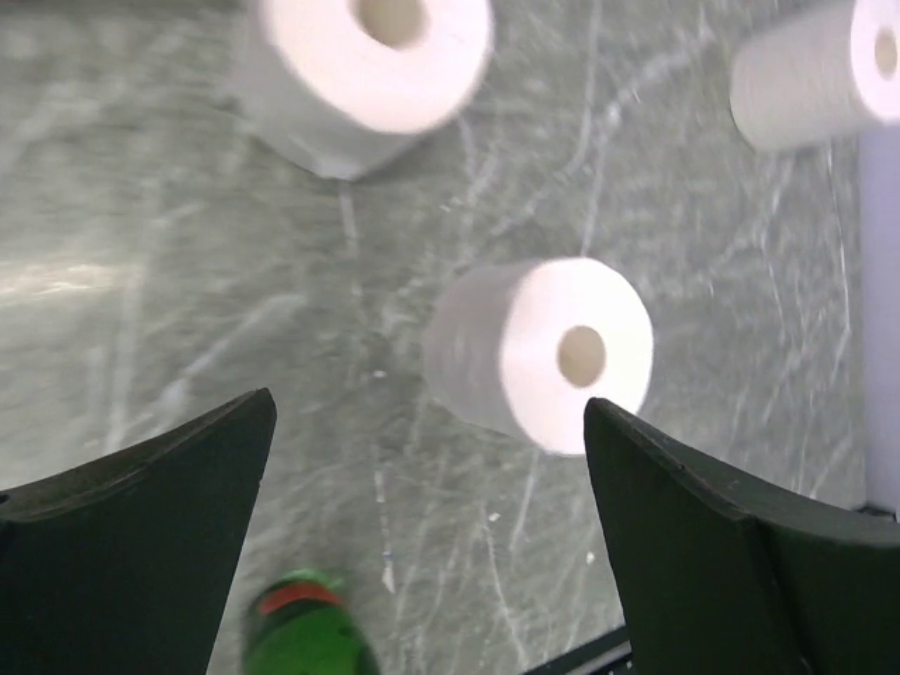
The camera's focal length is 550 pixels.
Operator: If the photo is flipped horizontally, on which side of the roll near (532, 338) would the green bottle near (301, 632) appear: left or right?
Robot: right
Operator: On a mirror-reversed display of this view, which side of the green bottle near (301, 632) would the roll show up on, right or left?
Robot: left
